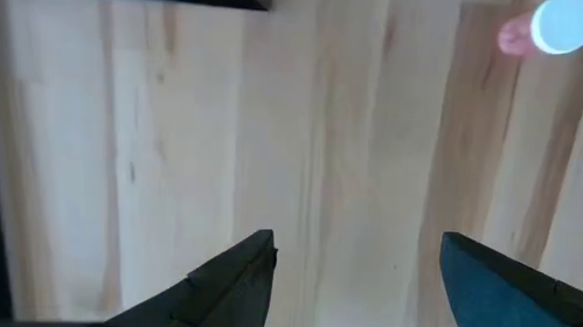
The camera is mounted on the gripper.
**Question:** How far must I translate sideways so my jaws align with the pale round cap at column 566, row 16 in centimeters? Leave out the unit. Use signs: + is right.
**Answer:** 9.7

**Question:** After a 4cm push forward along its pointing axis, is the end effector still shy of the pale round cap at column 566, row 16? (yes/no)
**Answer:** yes

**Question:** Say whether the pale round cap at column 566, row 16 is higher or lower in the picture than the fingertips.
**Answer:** higher

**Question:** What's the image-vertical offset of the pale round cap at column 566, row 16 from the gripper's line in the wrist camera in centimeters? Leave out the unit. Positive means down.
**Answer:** -6.9

